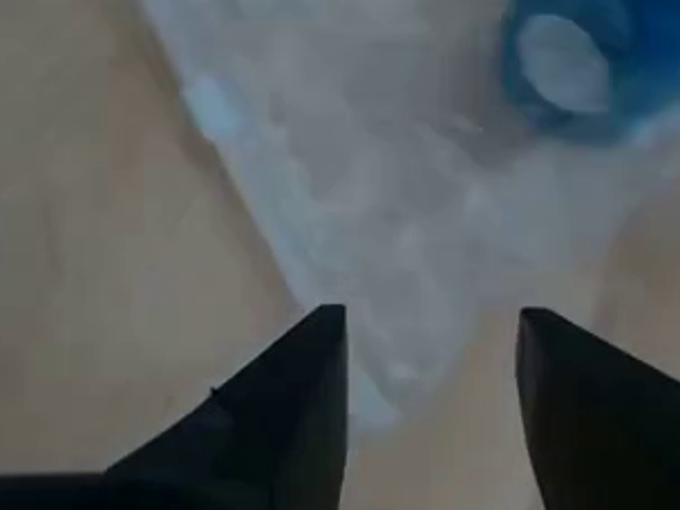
The estimated depth of the spot at pixel (388, 72) from the camera is 0.207m.
By my estimate, the spot at pixel (426, 88) is 0.210m from the camera.
In this photo, of the spot at pixel (229, 16) and the spot at pixel (166, 450), the one closer to the camera is the spot at pixel (166, 450).
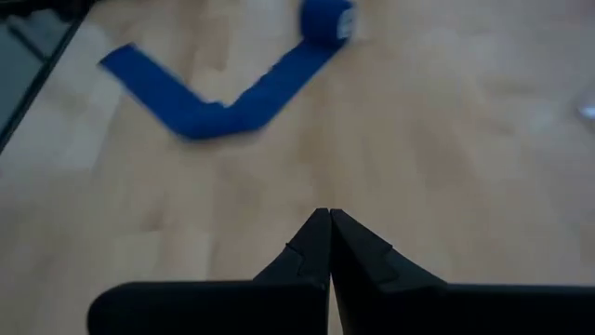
The estimated depth of the spot at pixel (376, 257) from the camera is 0.068m.
By my estimate, the spot at pixel (580, 275) is 0.191m from the camera.
In this photo, of the spot at pixel (351, 55) and the spot at pixel (310, 131), the one closer to the camera is the spot at pixel (310, 131).
